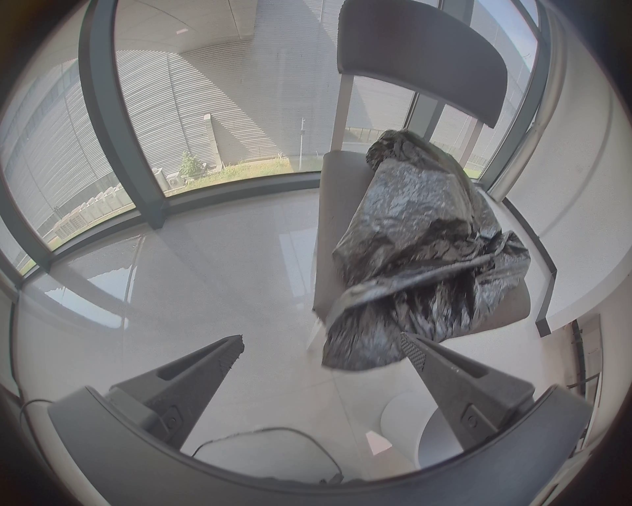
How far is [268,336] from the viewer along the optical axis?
20.00 inches

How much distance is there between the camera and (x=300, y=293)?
0.603 metres

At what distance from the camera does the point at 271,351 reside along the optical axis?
19.01 inches

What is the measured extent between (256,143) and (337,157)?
25.50 inches

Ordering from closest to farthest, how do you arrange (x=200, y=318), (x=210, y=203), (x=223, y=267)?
(x=200, y=318), (x=223, y=267), (x=210, y=203)

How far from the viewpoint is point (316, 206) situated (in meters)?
0.867

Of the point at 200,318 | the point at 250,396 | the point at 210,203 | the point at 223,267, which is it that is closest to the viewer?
the point at 250,396

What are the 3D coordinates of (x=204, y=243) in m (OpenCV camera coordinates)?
(-0.489, -0.044, 0.668)

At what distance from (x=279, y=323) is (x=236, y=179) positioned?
76.5 centimetres

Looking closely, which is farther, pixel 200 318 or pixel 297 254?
pixel 297 254

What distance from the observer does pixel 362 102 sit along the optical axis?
0.676m

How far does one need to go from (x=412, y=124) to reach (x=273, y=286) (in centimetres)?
114.4

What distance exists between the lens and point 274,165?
2.784ft

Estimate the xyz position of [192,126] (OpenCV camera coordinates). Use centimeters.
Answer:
(-54.5, -56.5, 53.7)

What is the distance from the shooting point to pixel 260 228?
29.42 inches

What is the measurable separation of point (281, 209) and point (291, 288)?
420 millimetres

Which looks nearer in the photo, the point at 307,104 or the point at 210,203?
the point at 307,104

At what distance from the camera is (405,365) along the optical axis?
1.581 feet

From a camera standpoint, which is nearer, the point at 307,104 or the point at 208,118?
the point at 208,118

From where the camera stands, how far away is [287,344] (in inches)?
19.71

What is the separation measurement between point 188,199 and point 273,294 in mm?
682

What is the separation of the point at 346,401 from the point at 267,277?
500mm

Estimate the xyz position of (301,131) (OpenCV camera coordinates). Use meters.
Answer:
(-0.071, -0.618, 0.742)
